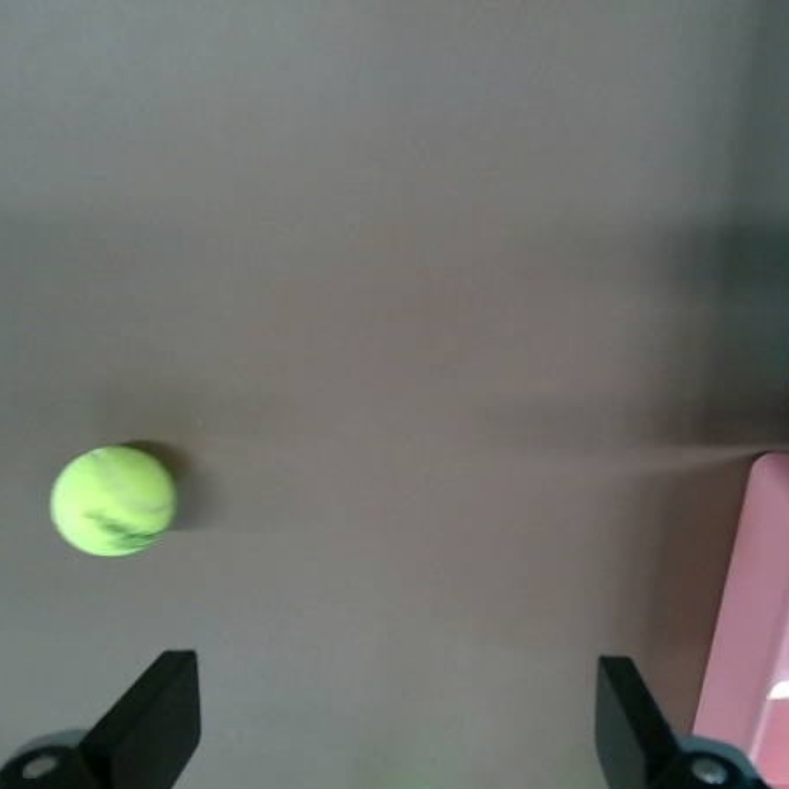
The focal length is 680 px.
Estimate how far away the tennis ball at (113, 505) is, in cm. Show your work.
Actual size ≈ 6.4 cm
Opposite edges: (113, 447), (113, 554)
Size in pixels = 554 − 447 = 107 px
Distance = focal length × actual size ÷ size in pixels = 680 × 6.4 ÷ 107 = 40.7 cm
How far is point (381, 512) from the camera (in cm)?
45.1
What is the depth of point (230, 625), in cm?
49.8
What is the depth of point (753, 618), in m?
0.40
